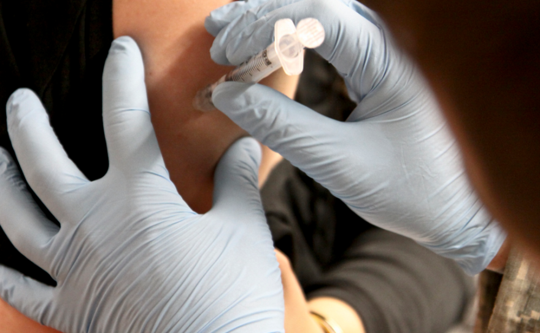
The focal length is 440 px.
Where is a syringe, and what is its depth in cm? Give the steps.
Pixel: (272, 57)
Opposite edges: (194, 106), (321, 25)
Apparent size = √((321 - 194)² + (106 - 25)²) = 151 px
Physical size ≈ 7.3 cm
Depth = focal length · physical size / apparent size = 440 · 7.3 / 151 = 21.3 cm
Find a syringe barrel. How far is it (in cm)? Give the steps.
Pixel: (241, 75)
Opposite edges: (193, 104), (277, 54)
Apparent size = √((277 - 193)² + (104 - 54)²) = 98 px
Physical size ≈ 5.3 cm
Depth = focal length · physical size / apparent size = 440 · 5.3 / 98 = 23.8 cm
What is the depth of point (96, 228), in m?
0.247
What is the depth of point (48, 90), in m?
0.252
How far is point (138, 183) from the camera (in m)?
0.247
